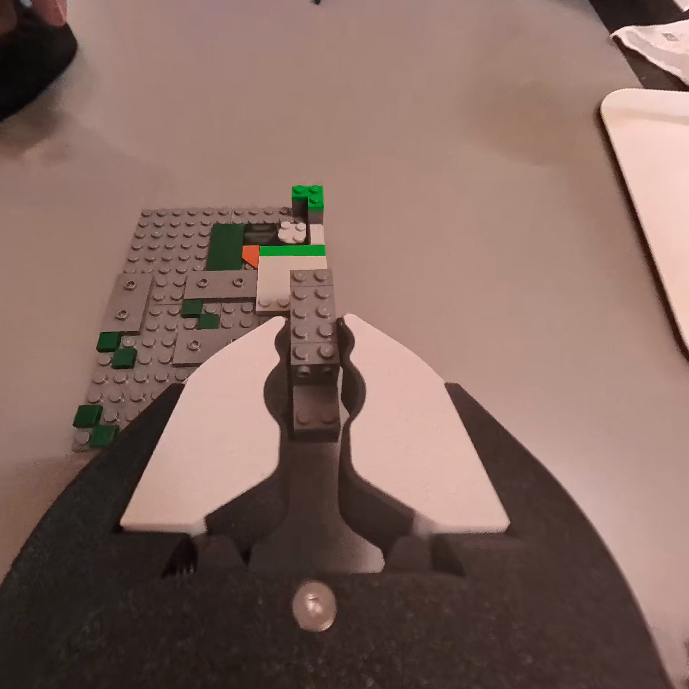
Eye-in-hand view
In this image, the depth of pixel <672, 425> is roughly 19.2 cm.
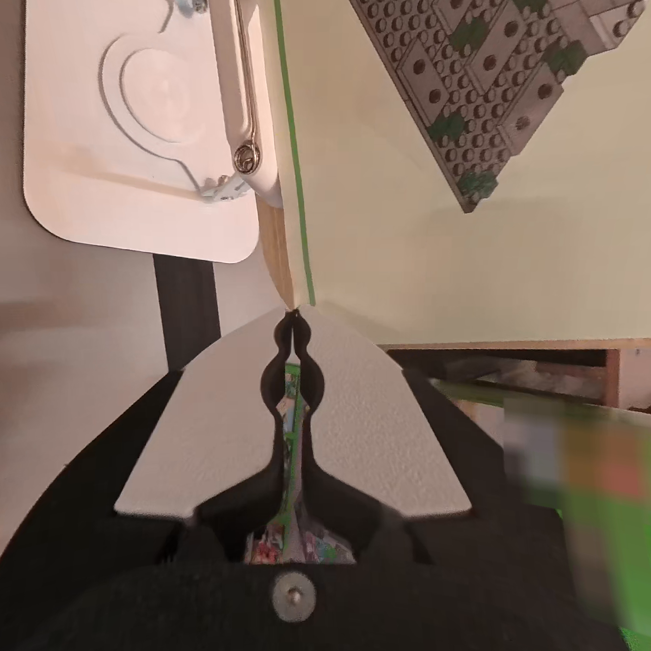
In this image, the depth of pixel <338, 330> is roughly 11.3 cm.
